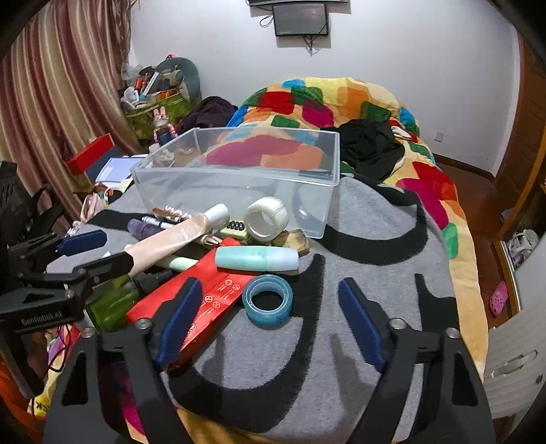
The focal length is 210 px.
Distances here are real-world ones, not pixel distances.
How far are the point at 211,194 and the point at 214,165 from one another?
0.590 ft

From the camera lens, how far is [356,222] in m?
0.24

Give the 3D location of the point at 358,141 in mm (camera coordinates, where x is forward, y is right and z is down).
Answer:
(606, 297, -281)

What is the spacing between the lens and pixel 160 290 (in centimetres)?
15.0

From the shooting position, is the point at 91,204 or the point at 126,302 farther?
the point at 91,204

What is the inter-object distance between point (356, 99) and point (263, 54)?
1.09 meters

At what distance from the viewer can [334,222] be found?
24.5 cm

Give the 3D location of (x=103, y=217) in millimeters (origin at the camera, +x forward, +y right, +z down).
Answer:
(276, -277, -16)

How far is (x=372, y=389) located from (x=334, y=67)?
1.81 m

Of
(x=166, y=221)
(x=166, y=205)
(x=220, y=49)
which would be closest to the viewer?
(x=166, y=221)

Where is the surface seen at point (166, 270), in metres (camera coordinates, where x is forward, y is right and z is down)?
(0.186, -0.099, 0.042)

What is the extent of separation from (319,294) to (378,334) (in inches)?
4.33

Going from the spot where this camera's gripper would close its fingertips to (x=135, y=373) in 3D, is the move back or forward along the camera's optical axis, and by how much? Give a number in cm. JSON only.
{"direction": "back", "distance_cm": 8.5}

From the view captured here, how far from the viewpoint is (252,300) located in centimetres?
17.1

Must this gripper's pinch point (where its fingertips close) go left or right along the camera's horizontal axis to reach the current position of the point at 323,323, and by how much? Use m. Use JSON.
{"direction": "right", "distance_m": 0.043}

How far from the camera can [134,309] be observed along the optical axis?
12.9 cm

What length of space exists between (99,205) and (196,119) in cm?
62.0

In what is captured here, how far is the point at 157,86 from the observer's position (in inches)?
53.36

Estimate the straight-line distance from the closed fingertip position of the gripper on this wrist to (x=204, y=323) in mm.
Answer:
60

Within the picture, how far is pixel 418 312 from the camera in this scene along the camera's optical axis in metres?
0.15

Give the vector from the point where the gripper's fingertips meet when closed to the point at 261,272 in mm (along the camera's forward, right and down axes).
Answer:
(48, -7, 2)

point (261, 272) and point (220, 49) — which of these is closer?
point (261, 272)

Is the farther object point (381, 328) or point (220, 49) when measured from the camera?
point (220, 49)

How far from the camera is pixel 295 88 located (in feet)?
2.51

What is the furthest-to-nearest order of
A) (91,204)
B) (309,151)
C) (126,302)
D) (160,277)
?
1. (91,204)
2. (309,151)
3. (160,277)
4. (126,302)

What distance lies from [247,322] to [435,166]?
0.75 metres

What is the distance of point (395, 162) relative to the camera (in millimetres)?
535
